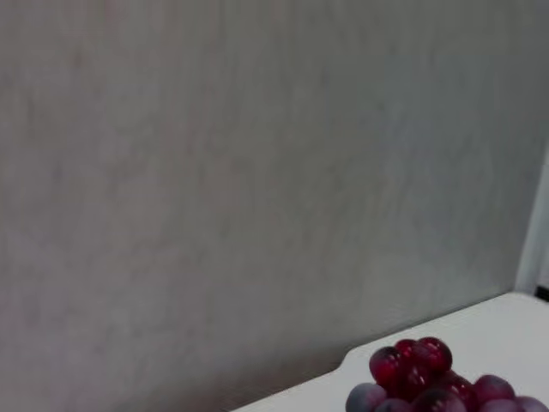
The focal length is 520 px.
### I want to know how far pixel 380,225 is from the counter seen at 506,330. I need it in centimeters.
~28.0 cm

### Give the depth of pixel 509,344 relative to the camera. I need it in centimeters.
~70.0 cm

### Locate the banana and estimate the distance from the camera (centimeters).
This photo doesn't show any banana.

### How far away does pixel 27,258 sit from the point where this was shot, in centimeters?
~41.1 cm

